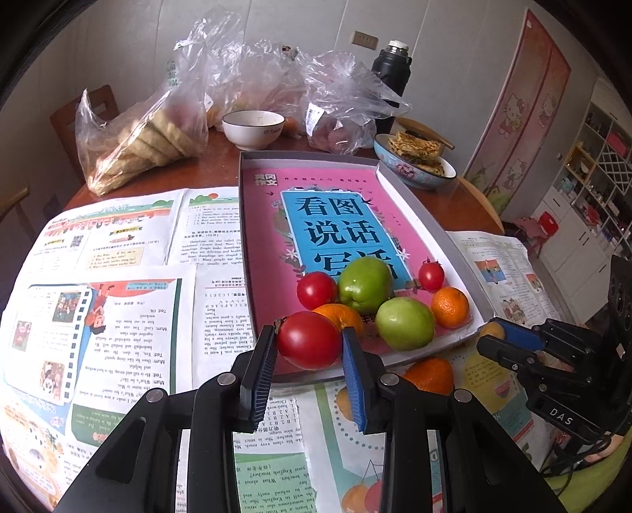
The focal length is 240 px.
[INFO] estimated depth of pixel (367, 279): 183mm.
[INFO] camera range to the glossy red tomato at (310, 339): 107mm.
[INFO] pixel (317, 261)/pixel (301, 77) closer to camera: Pixel (317, 261).
